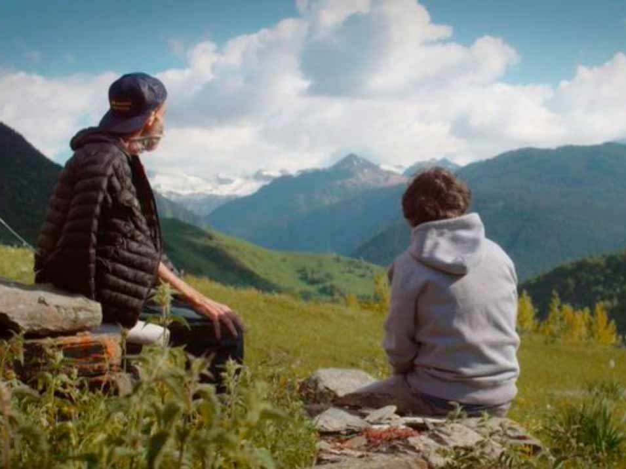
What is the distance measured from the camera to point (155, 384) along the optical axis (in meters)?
2.48

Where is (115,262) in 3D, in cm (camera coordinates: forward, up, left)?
(541, -19, 129)

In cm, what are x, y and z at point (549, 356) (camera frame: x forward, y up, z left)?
(2816, -419, -810)

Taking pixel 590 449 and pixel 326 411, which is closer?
pixel 326 411

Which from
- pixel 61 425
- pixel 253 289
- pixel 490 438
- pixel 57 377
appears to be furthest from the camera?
pixel 253 289

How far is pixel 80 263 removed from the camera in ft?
17.5

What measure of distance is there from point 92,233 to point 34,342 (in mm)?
761

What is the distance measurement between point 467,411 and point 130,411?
165 inches

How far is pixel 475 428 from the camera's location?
5153mm

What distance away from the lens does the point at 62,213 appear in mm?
5523

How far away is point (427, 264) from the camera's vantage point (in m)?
5.98

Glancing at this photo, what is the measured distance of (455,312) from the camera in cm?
595

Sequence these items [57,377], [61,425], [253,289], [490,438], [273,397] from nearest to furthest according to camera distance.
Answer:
[61,425], [57,377], [490,438], [273,397], [253,289]

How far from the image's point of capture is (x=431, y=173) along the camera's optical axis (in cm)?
608

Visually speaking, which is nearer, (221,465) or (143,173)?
(221,465)

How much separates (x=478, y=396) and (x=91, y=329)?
2.80m

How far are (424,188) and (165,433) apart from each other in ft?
14.1

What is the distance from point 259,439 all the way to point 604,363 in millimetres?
27317

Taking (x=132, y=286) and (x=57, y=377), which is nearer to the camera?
(x=57, y=377)

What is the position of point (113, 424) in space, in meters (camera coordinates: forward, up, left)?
(2.96, -0.68, 0.71)

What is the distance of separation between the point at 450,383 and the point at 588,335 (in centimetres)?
7718

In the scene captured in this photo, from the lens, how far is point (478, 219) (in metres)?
6.06

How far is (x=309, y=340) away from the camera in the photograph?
825 inches
